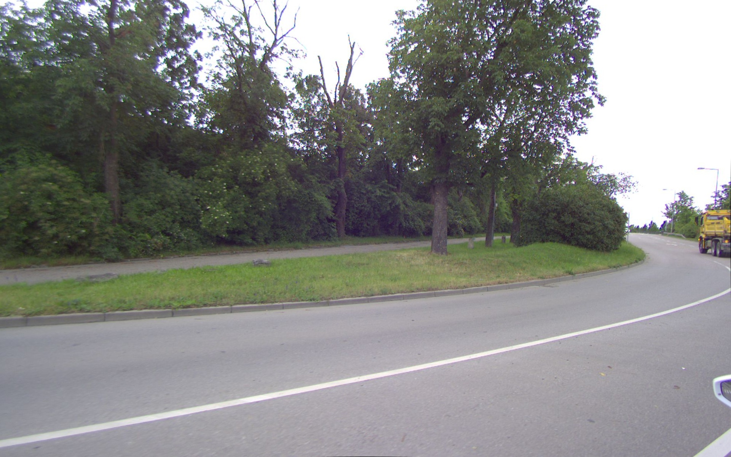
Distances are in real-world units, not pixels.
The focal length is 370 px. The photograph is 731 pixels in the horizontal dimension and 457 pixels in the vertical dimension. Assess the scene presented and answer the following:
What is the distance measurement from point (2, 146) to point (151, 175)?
4463mm

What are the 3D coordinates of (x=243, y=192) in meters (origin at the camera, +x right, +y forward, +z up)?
(-5.91, 17.67, 1.73)

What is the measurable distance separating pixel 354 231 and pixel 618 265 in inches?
660

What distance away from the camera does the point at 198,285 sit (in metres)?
8.21

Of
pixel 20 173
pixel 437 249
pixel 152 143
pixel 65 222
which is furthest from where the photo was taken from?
pixel 152 143

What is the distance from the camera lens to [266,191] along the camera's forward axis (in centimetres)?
1758

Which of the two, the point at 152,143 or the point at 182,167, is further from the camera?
the point at 182,167

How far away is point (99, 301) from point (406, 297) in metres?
6.22

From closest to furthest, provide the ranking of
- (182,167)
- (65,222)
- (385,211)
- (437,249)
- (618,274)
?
(65,222), (618,274), (437,249), (182,167), (385,211)

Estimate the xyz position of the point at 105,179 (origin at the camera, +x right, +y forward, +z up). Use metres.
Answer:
(-9.79, 13.96, 1.83)

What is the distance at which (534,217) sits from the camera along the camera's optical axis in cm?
2218

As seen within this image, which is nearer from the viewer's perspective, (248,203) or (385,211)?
(248,203)

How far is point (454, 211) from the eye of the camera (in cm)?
3956

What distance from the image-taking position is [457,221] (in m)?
37.7

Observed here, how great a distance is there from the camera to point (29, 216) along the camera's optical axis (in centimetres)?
1159

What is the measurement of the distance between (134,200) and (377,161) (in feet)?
64.4

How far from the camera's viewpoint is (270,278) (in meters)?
9.23

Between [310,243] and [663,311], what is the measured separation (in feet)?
52.9

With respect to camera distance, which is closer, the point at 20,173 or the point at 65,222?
the point at 20,173

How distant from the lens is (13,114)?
44.6 ft

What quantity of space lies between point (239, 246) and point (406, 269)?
356 inches

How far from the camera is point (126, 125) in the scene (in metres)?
14.0

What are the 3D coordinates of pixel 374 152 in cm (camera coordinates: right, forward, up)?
(48, 2777, 560)
